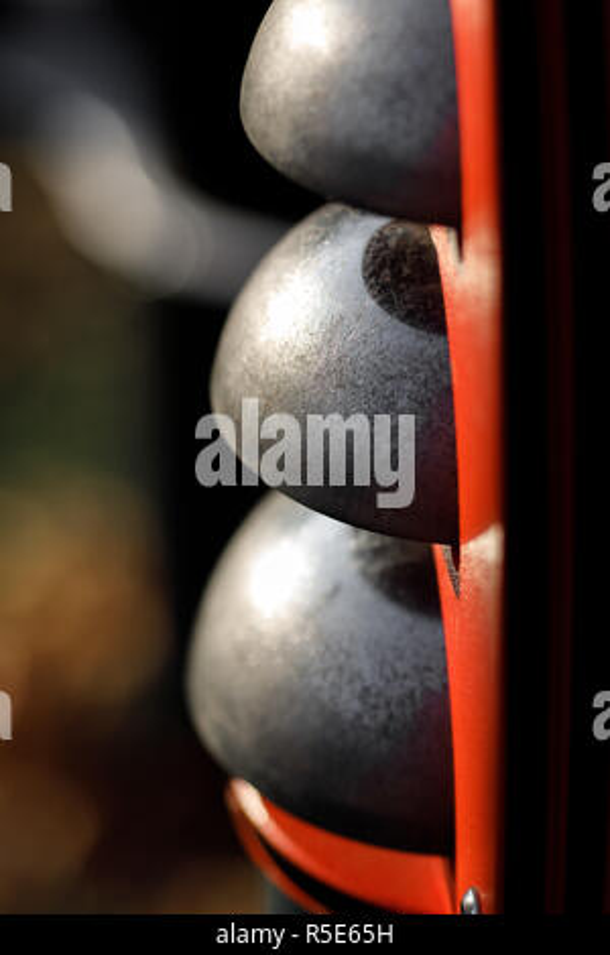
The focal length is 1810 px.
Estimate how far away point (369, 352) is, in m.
0.542
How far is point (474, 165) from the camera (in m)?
0.470
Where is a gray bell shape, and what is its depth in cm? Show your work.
Location: (330, 677)
Endpoints: (261, 506), (399, 848)
Apparent size = √((399 - 261)² + (848 - 506)²) = 369 px
True size ≈ 12.5 cm
Distance from the camera = focal length × true size / apparent size = 1810 × 12.5 / 369 = 61.3 cm
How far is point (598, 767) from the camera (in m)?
0.499
